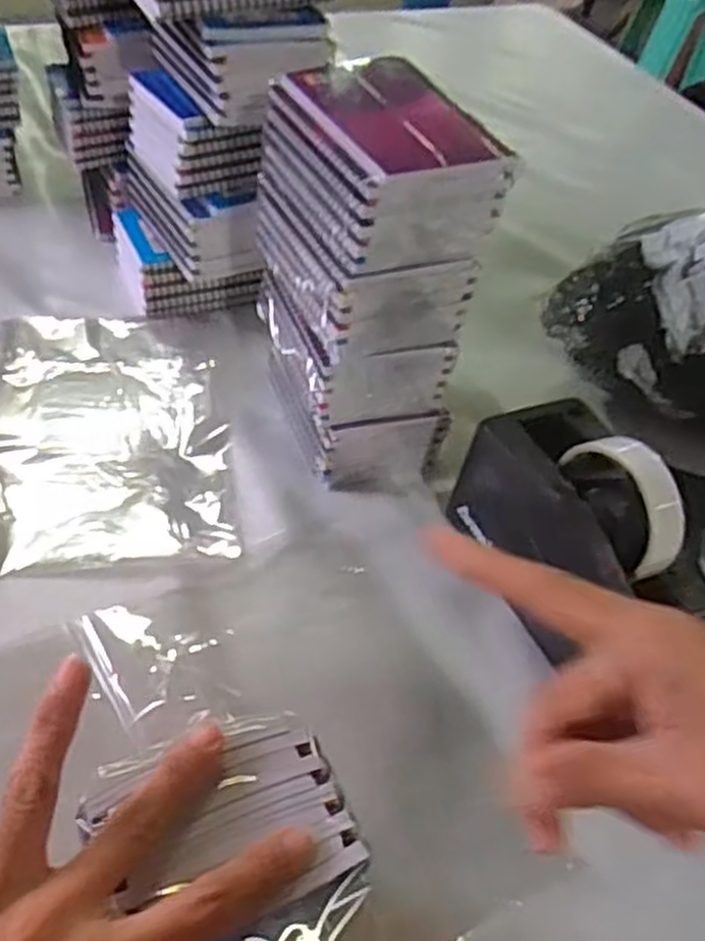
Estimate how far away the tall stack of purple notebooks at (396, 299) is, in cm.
51.9
